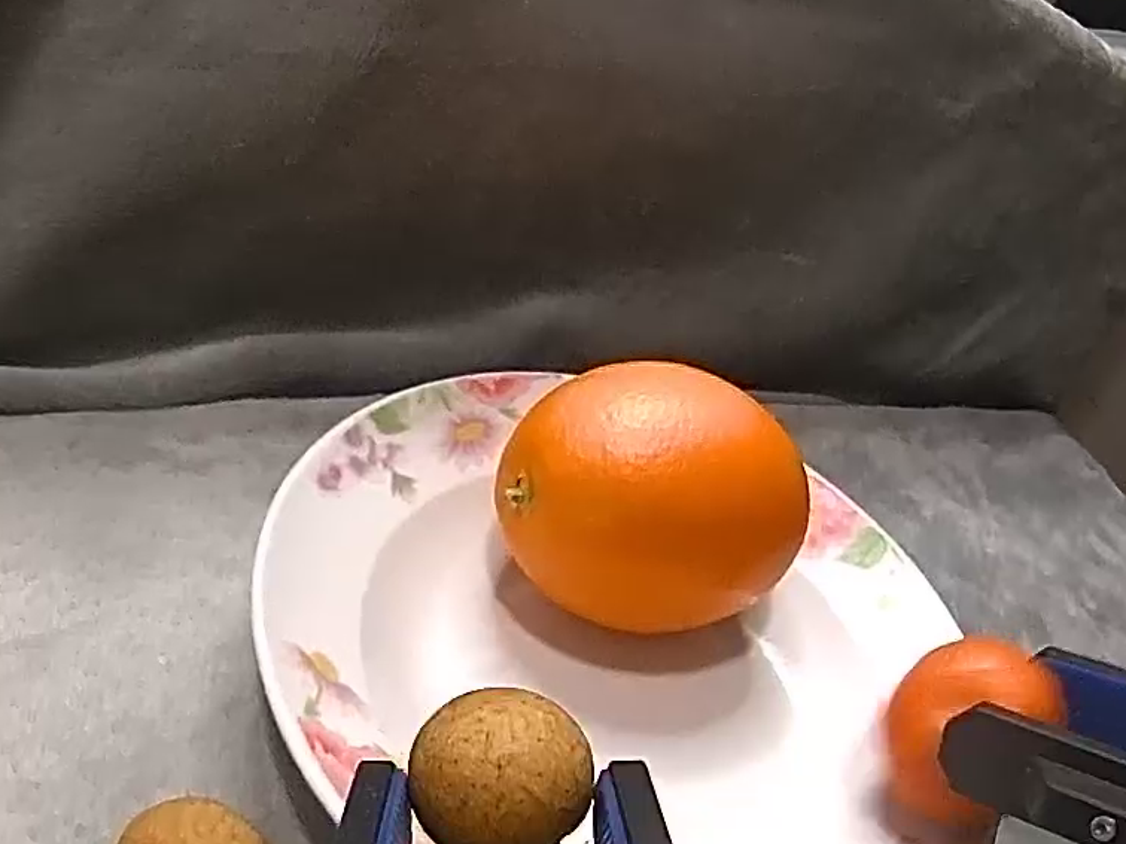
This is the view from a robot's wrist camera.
Q1. how wide the tangerine at <648, 487> is (cm)? Return JSON.
A1. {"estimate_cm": 7.3}

Q2. Which is the far one, the small tan round fruit at <499, 756> or the grey blanket at <76, 24>? Return JSON.
A2. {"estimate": "grey blanket"}

